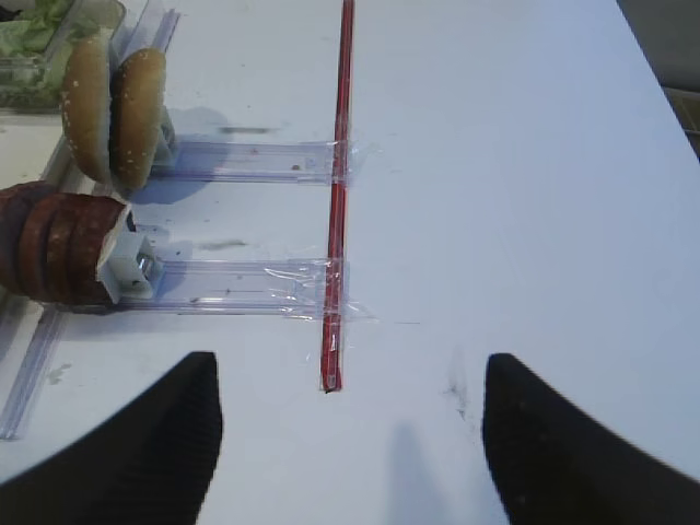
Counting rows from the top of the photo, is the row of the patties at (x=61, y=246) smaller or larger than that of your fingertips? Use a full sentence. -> The row number is smaller for the patties at (x=61, y=246).
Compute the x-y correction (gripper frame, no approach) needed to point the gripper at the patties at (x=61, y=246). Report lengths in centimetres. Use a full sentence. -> The sideways and vertical offset from the gripper's axis to the patties at (x=61, y=246) is 15.2 centimetres left and 3.0 centimetres down.
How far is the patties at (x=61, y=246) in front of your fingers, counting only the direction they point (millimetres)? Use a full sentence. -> To be level with the patties at (x=61, y=246), the gripper must still advance 165 millimetres.
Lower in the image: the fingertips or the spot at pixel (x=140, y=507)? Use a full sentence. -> The spot at pixel (x=140, y=507) is lower in the image.
